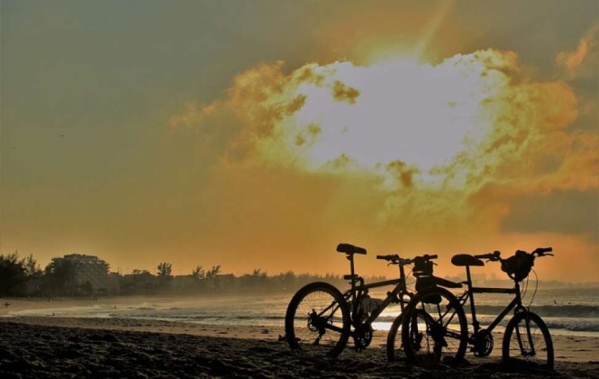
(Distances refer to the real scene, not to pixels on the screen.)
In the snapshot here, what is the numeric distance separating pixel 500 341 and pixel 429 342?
10776 millimetres

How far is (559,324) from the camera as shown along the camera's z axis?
28.5m

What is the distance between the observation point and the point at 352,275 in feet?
25.8

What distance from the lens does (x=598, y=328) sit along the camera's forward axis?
25812 mm

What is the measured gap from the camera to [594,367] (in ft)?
27.7

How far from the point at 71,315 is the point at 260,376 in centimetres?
5098

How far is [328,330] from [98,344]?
12.5 ft

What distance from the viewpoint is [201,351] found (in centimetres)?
794

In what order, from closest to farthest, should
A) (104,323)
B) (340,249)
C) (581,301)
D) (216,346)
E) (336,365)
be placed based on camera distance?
(336,365), (340,249), (216,346), (104,323), (581,301)

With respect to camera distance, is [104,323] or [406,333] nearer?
[406,333]

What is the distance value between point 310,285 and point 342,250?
2.92ft

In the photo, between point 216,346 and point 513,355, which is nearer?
point 513,355

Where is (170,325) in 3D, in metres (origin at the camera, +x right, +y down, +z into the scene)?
(-7.13, 7.51, 27.53)

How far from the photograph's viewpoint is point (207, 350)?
8.37 metres

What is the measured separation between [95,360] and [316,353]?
10.2ft

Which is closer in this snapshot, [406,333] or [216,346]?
[406,333]

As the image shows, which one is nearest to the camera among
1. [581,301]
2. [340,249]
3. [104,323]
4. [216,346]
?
[340,249]

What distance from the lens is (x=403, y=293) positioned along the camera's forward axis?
773 cm

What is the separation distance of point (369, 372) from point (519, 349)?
2811mm

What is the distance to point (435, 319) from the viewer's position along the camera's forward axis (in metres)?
7.58

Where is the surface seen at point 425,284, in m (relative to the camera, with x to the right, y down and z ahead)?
(1.93, 1.46, 7.63)

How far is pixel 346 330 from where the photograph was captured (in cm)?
751

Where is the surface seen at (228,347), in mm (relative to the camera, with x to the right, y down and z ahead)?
(-1335, 2972, 9367)
